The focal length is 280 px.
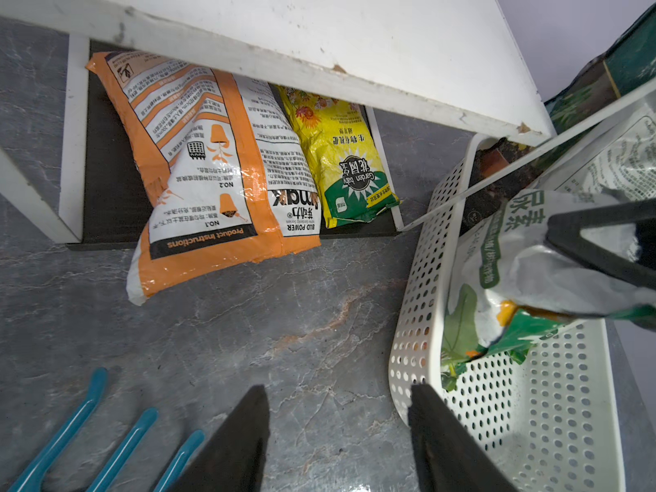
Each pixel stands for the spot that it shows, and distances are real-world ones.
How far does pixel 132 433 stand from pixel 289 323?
119mm

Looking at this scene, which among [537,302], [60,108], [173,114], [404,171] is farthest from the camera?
[404,171]

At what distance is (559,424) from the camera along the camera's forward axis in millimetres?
292

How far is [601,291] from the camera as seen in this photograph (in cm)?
12.9

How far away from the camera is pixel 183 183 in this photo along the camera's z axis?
0.527 ft

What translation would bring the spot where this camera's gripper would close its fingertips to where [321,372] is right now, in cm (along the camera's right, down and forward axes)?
(-0.9, 5.3, 14.6)

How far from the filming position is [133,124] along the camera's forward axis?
193 millimetres

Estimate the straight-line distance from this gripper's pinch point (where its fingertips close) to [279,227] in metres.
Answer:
0.12

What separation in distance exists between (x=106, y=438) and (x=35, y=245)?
0.12 metres

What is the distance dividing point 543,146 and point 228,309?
0.26 meters

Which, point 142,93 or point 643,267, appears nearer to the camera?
point 643,267

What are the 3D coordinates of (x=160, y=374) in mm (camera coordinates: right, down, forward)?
(-114, 82, 193)

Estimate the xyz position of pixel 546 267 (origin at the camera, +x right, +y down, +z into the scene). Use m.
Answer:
(0.117, 0.011, 0.144)

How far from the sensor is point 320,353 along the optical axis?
9.68 inches

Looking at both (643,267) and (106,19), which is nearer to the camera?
(106,19)

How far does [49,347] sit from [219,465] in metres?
0.18

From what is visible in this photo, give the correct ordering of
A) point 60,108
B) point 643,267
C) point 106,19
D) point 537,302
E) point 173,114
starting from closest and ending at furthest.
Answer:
point 106,19 → point 643,267 → point 537,302 → point 173,114 → point 60,108

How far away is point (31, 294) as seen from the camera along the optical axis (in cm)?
17.7

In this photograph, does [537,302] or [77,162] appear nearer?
[537,302]

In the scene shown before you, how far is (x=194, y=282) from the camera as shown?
21.9 cm

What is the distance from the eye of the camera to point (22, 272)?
0.585ft

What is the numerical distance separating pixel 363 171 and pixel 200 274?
0.19 m

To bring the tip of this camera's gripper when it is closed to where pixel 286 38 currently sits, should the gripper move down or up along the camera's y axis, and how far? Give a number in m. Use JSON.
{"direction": "up", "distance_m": 0.116}

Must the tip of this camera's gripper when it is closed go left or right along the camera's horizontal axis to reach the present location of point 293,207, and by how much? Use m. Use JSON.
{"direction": "left", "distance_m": 0.028}

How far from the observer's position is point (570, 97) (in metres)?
0.25

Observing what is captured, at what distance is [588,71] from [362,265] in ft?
0.87

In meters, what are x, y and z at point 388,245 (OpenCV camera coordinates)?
(0.070, -0.001, 0.318)
